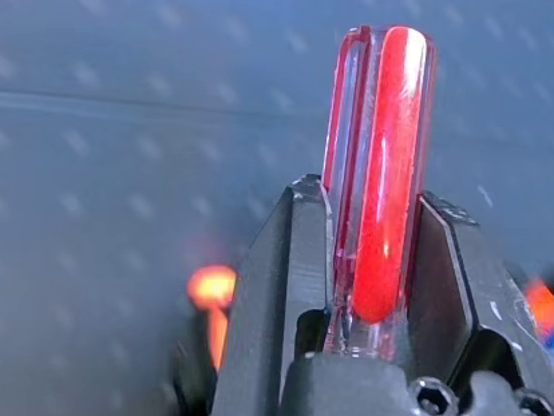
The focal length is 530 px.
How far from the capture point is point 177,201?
0.691 ft

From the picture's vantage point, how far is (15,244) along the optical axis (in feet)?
0.644

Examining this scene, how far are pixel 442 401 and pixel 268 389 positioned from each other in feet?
0.072

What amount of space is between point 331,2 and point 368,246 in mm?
123

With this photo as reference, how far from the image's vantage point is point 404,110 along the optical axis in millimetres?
107

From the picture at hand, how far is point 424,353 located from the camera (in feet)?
0.303

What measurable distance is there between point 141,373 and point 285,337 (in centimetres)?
18.3

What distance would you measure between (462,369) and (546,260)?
0.267 meters

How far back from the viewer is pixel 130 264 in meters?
0.216

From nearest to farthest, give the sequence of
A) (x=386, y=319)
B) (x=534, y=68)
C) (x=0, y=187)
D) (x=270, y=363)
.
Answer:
(x=270, y=363) < (x=386, y=319) < (x=0, y=187) < (x=534, y=68)

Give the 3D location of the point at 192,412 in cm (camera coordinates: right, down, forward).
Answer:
(-3.9, 9.5, 25.6)

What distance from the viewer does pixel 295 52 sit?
0.201 meters

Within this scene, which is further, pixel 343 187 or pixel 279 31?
pixel 279 31

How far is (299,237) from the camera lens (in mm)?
96

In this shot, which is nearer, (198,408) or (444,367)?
(444,367)

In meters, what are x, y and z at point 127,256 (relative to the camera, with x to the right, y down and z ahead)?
(-0.058, 0.018, 0.214)

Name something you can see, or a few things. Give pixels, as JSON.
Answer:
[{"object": "clear red handle", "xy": [375, 186]}]

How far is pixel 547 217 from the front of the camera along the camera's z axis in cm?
29.5
